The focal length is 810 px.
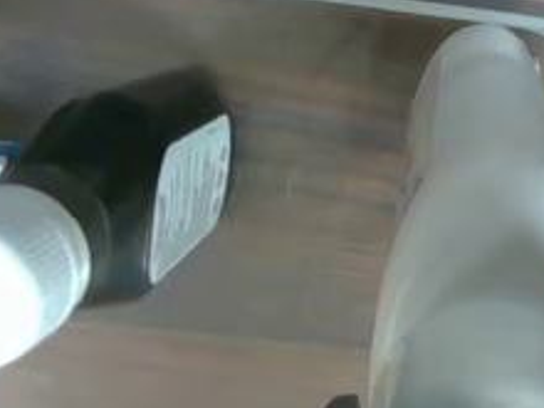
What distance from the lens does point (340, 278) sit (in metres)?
0.264

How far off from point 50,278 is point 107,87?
11.7 centimetres

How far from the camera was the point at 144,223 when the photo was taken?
0.619ft

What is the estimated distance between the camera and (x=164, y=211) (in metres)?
0.199

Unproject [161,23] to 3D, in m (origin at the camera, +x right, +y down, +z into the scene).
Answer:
(-0.032, -0.055, 0.253)

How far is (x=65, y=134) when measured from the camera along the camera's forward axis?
18.3cm

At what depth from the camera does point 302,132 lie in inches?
9.95

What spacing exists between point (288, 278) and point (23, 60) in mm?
106

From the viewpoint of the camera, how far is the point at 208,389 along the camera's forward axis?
0.934 feet

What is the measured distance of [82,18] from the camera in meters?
0.258

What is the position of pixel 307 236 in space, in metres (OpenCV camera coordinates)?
(0.013, 0.010, 0.262)

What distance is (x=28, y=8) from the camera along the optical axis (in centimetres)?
26.0

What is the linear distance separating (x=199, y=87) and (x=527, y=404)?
193 millimetres

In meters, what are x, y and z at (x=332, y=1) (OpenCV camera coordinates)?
(0.019, -0.061, 0.240)

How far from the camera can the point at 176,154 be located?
0.201m

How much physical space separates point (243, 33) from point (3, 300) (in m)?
0.124
